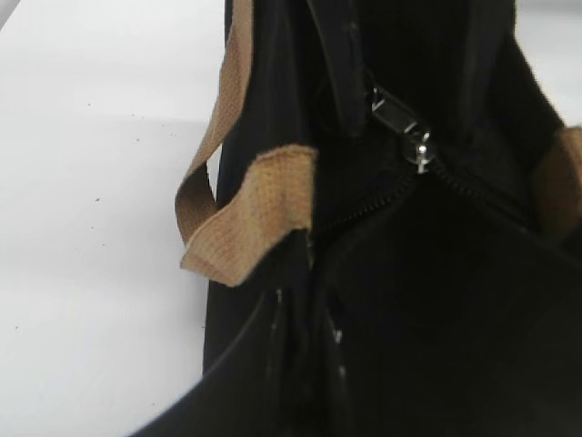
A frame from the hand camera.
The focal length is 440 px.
For the log: distance between the spot at pixel (x=24, y=190) and the spot at pixel (x=175, y=342) (millimetres)? Answer in a sentence.

The real-world distance between the spot at pixel (x=24, y=190) and the spot at pixel (x=175, y=342) is approximately 158 millimetres.

What depth would a depth sensor at the camera report for the spot at pixel (x=540, y=23) (millimetres)? Answer in a sentence.

The spot at pixel (x=540, y=23) appears at a camera distance of 374 millimetres.

distance the spot at pixel (x=199, y=66) and the spot at pixel (x=51, y=48)
Answer in millimetres. Answer in a sentence.

The actual distance between the spot at pixel (x=199, y=66) and the spot at pixel (x=51, y=48) is close to 127 millimetres.

Tell me the distance from the camera to the spot at pixel (x=24, y=190). Answer in millimetres. Answer in a sentence.

The camera is separated from the spot at pixel (x=24, y=190) by 313 millimetres.

Is the distance from the camera to the spot at pixel (x=51, y=48) greater than the distance to the spot at pixel (x=175, y=342)? Yes or no?

Yes

Estimate the distance that separates the spot at pixel (x=201, y=65) and the spot at pixel (x=540, y=23). Answer in millimetres. Answer in a sentence.

The vector from the spot at pixel (x=201, y=65) to the spot at pixel (x=540, y=23) has a length of 283 millimetres.

How far is the spot at pixel (x=199, y=66) from me, looking through this camera (millimetres)? Answer in a sentence.

Along the camera's viewing axis, the spot at pixel (x=199, y=66) is 362 millimetres out.

In this picture, how far from the camera is the spot at pixel (x=201, y=65) (millimetres)? Tell me briefly.

The spot at pixel (x=201, y=65) sits 362 millimetres from the camera.

